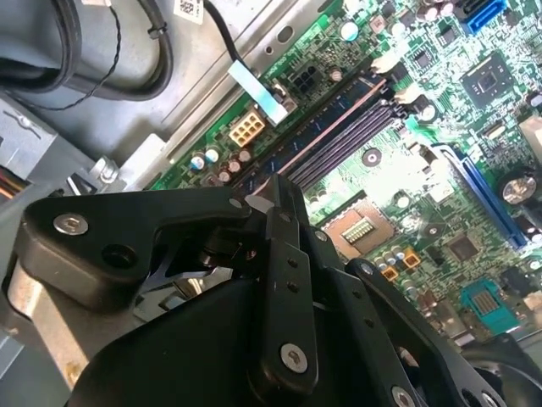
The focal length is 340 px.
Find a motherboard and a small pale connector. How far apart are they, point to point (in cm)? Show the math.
Motherboard: pixel (407, 133), depth: about 19.6 cm
Small pale connector: pixel (243, 131), depth: about 18.2 cm
Gap across the image: about 9.5 cm
Depth gap = 19.6 - 18.2 = 1.4 cm
Straight-line distance = sqrt(gap across the image^2 + depth gap^2) = sqrt(9.5^2 + 1.4^2) = 9.6 cm
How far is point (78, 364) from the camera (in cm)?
5.9
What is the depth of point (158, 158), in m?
0.212
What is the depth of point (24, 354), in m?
0.205
